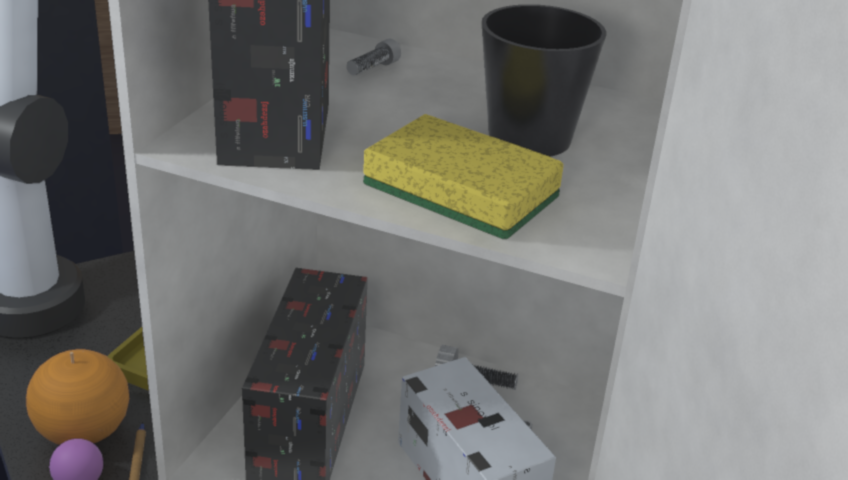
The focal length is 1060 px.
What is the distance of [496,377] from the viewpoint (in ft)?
3.074

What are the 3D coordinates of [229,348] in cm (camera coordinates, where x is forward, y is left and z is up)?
(88.5, 16.2, -9.1)

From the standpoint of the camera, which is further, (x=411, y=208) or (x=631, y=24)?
(x=631, y=24)

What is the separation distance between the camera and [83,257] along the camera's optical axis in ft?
7.215

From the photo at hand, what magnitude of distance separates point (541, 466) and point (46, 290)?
1.661 feet

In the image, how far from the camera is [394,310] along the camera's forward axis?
1006mm

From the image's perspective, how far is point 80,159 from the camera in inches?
82.12

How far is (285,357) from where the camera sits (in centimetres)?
82.3

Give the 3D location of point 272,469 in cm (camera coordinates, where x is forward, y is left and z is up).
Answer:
(83.2, 11.9, -18.0)

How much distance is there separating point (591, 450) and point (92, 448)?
40.8 centimetres

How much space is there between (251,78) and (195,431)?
34.8 centimetres

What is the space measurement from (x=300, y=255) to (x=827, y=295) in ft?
2.119

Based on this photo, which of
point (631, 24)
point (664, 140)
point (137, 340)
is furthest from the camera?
point (137, 340)

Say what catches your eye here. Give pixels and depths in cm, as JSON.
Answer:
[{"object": "sponge", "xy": [463, 175], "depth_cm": 63.2}, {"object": "ball", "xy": [76, 461], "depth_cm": 81.6}]

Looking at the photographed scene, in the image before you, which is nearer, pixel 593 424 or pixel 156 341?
pixel 156 341

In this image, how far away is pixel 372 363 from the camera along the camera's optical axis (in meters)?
0.981

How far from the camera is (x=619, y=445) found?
24.19 inches

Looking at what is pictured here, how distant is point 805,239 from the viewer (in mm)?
397
